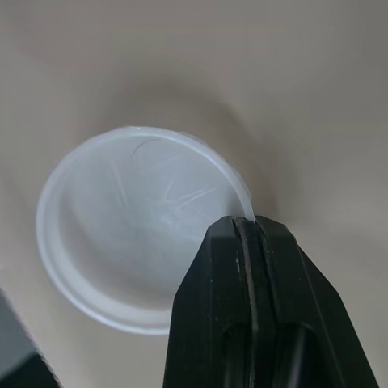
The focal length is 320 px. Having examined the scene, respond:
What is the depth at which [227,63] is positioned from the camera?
9.0 centimetres

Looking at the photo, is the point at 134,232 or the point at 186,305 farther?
the point at 134,232

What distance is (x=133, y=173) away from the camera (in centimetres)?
10.3

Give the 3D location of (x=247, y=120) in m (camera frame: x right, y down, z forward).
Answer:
(0.015, -0.022, 0.092)

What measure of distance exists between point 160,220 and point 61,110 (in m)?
0.05

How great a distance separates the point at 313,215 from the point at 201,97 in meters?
0.05

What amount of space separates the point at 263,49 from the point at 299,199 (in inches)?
1.74

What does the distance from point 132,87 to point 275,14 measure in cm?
4.5

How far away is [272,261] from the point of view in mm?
66

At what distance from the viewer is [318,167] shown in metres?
0.09

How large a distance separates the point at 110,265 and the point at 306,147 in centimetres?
7.6

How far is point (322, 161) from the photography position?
0.09 m

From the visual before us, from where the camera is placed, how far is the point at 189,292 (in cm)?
6.5

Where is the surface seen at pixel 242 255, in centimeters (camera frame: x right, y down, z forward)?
(1.1, 1.4, 7.0)

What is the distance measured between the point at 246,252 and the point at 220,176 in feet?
0.10

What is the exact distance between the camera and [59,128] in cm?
10.6

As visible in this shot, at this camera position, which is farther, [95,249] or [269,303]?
[95,249]

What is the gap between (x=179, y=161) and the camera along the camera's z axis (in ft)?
0.32

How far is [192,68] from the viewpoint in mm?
92

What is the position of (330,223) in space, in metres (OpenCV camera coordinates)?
(0.042, 0.009, 0.095)

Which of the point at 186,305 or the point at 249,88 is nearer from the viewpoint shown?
the point at 186,305
